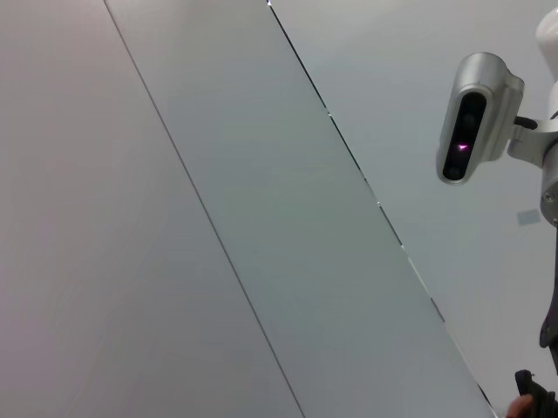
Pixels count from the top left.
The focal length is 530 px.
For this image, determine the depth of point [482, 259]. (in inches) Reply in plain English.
Seen from the camera, point [482, 259] lies at a depth of 34.4 inches.
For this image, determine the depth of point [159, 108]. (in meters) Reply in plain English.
In this image, the depth of point [159, 108] is roughly 0.656 meters.
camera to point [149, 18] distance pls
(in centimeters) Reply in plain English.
The estimated depth of point [149, 18] from the camera is 72.1 centimeters.
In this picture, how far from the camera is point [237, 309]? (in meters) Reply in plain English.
The camera is separated from point [237, 309] by 0.589 meters.
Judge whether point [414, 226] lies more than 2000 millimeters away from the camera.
no
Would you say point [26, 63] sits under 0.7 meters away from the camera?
yes
